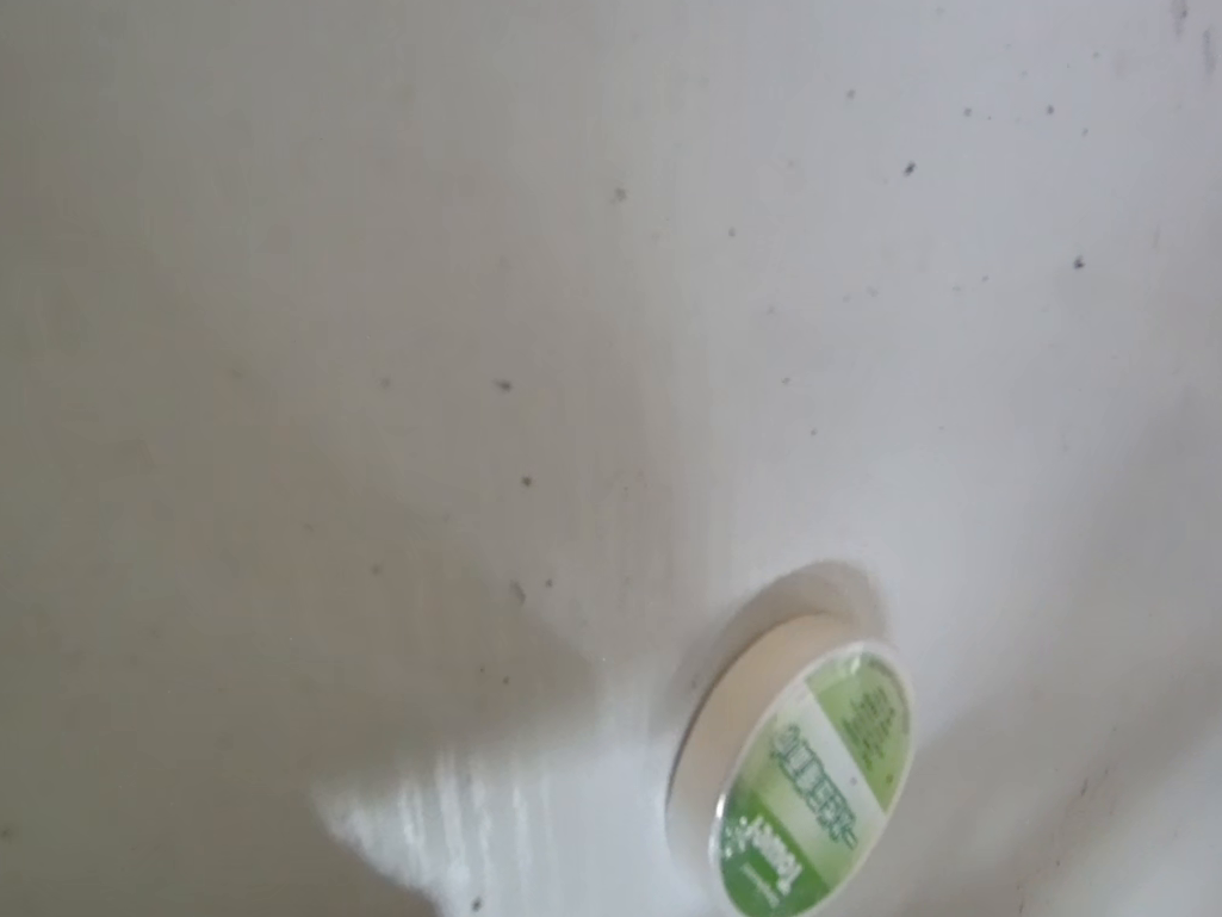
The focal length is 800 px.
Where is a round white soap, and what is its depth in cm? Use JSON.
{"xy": [795, 751], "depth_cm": 11.5}
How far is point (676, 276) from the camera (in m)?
0.088
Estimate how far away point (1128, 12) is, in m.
0.126
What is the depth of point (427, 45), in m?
0.067
